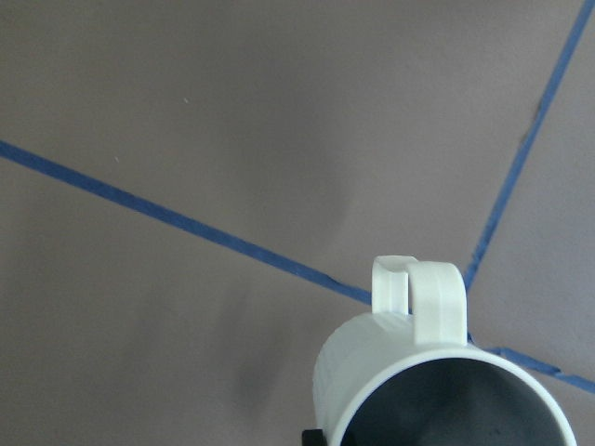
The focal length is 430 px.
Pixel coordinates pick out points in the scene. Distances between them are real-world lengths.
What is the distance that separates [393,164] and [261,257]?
0.122 meters

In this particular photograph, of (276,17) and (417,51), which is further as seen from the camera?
(417,51)

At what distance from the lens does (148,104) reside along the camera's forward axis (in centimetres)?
29.3

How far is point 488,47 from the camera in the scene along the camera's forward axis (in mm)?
326

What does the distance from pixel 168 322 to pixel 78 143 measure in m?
0.140

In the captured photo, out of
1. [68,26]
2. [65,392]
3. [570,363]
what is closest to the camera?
[68,26]

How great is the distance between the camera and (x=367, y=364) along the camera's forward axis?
0.555ft

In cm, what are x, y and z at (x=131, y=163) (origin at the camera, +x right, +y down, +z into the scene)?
(-11.4, -4.3, 29.7)

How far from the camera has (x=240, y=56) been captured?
29.8cm

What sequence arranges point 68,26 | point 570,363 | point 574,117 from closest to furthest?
point 68,26, point 574,117, point 570,363

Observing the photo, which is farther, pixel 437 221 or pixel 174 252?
pixel 437 221

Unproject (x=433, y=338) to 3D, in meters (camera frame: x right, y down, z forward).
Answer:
(0.052, 0.043, 0.165)

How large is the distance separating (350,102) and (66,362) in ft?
0.916

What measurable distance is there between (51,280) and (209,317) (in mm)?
112

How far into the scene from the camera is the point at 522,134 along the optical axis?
1.124 ft

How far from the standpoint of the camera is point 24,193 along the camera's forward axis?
0.289 meters

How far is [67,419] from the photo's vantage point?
318mm

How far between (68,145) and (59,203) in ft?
0.130

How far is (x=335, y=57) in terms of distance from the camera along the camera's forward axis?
1.012 ft

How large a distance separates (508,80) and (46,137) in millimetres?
336

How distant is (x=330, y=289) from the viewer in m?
0.336

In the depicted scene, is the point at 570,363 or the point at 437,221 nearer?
the point at 437,221

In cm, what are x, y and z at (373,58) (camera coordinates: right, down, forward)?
(5.4, -12.1, 31.3)
